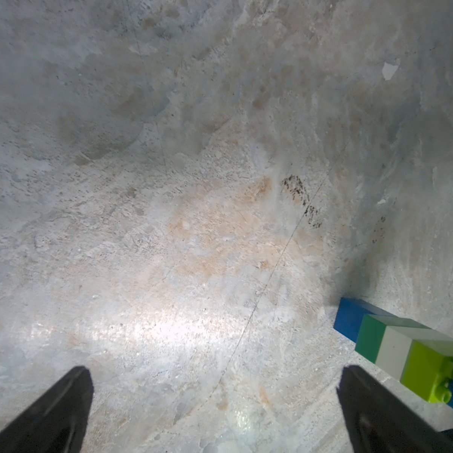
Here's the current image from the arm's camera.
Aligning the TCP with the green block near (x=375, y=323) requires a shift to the right.
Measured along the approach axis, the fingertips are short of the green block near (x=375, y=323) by 0.09m.
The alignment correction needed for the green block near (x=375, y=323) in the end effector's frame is 0.13m to the right and 0.07m down.
